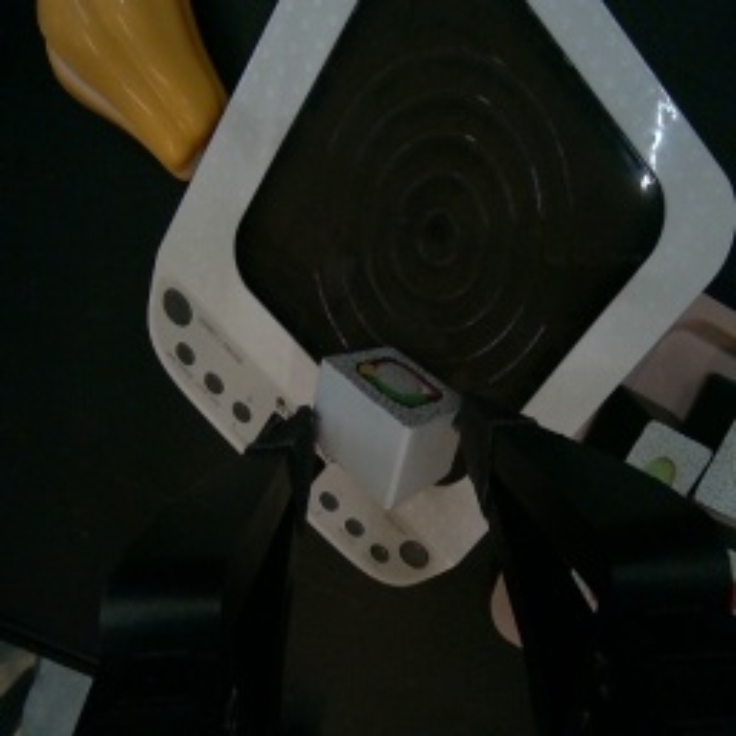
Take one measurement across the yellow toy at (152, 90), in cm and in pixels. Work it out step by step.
Physical span ≈ 5.9 cm
Edges: (67, 90), (225, 90)
Span in pixels = 225 − 67 = 158 px
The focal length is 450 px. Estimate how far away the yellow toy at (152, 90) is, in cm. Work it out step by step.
Depth = focal length × physical span ÷ span in pixels = 450 × 5.9 ÷ 158 = 16.8 cm
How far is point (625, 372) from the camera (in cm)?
18.2
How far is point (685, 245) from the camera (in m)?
0.17
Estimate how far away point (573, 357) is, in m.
0.18
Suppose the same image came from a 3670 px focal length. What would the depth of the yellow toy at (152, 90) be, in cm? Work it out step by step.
Depth = focal length × physical span ÷ span in pixels = 3670 × 5.9 ÷ 158 = 137.0 cm
